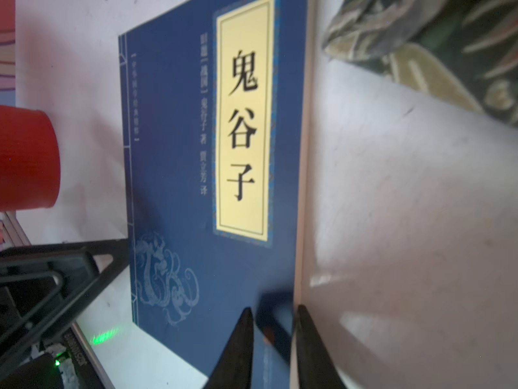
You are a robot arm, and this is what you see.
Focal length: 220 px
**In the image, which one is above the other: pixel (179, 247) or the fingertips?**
Pixel (179, 247).

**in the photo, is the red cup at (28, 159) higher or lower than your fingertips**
Higher.

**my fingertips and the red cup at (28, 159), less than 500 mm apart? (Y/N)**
Y.

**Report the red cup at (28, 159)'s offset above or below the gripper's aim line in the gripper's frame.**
Up by 23 mm.

